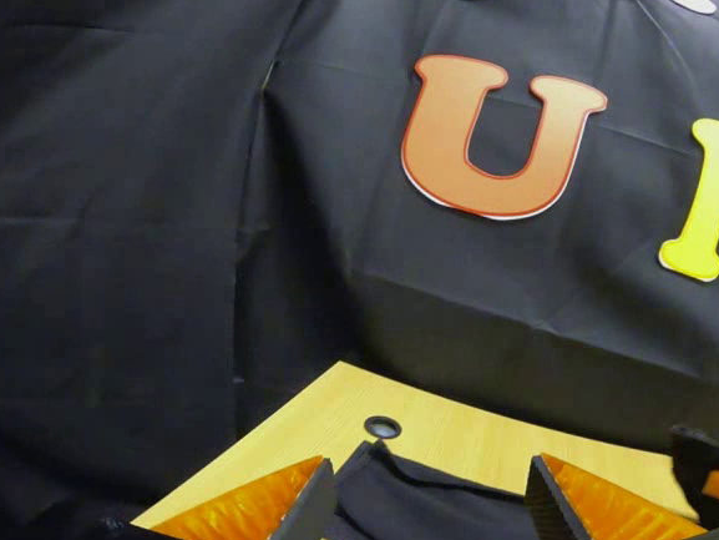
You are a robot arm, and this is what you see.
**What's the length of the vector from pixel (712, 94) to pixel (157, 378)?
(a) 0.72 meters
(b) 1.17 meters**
(b)

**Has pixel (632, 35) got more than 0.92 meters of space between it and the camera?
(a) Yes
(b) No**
(b)

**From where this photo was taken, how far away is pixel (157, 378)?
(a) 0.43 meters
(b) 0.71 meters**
(b)

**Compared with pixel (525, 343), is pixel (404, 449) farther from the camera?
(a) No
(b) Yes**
(a)

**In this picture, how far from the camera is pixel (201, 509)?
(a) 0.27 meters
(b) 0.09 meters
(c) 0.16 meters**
(b)

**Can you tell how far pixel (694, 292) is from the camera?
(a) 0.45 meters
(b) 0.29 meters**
(a)

